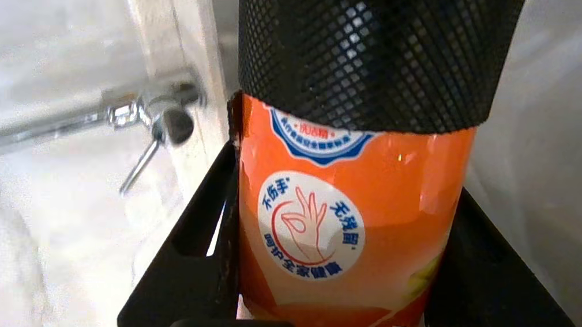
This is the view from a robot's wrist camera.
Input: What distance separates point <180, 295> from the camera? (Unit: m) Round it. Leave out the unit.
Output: 0.08
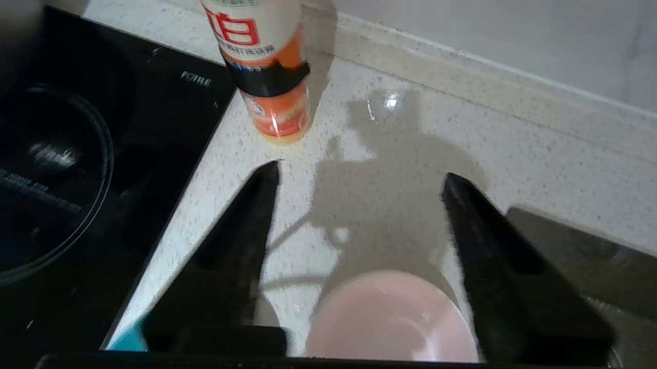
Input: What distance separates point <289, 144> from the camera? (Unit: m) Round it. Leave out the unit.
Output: 0.33
